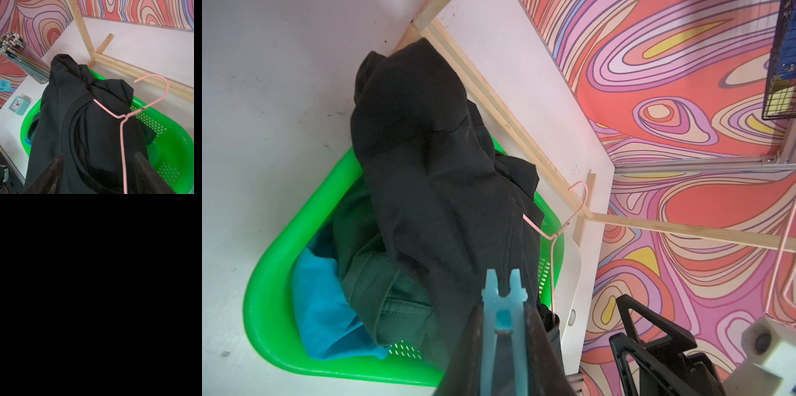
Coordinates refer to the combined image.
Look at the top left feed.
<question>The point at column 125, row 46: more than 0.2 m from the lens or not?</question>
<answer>Yes</answer>
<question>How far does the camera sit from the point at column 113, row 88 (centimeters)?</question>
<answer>~26.2 cm</answer>
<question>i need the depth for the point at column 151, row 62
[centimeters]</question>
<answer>~39.8 cm</answer>
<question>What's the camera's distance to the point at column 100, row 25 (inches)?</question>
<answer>~22.3 in</answer>
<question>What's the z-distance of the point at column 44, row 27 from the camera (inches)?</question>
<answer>~23.5 in</answer>
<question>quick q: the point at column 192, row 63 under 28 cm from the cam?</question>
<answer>No</answer>
